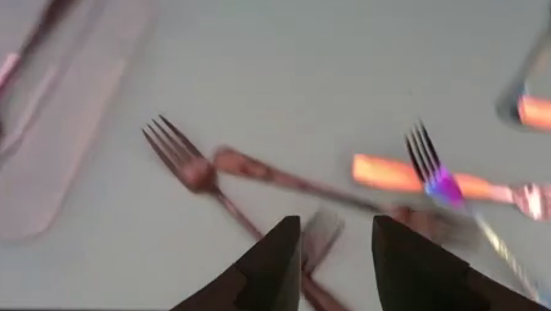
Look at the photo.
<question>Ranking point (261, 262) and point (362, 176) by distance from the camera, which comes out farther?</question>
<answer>point (362, 176)</answer>
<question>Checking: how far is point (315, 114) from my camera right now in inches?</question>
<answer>13.0</answer>
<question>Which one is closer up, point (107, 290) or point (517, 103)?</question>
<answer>point (107, 290)</answer>
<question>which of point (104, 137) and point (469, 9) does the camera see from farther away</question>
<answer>point (469, 9)</answer>
